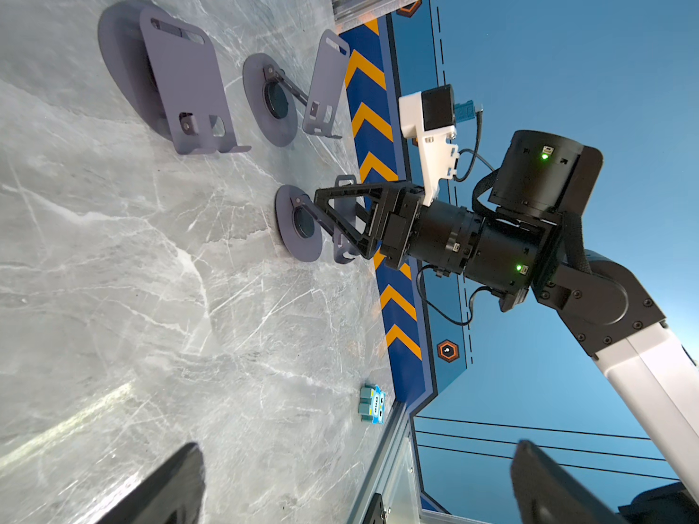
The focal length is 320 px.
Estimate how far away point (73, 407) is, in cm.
16.4
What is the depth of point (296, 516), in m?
0.328
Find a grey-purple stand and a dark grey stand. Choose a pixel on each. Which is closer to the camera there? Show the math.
Grey-purple stand: at (157, 52), depth ≈ 20.1 cm
Dark grey stand: at (299, 215), depth ≈ 36.5 cm
Comparison: 20.1 < 36.5
Closer to the camera: grey-purple stand
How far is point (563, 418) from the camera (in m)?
0.588
